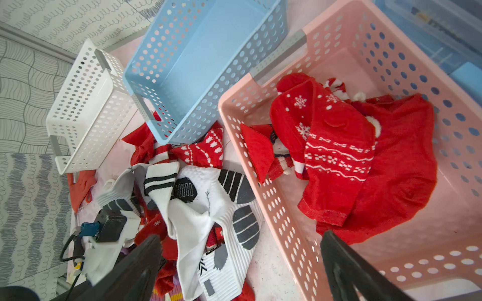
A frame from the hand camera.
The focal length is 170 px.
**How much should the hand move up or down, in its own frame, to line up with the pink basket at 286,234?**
4.2in down

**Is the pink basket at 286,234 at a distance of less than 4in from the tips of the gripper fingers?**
No

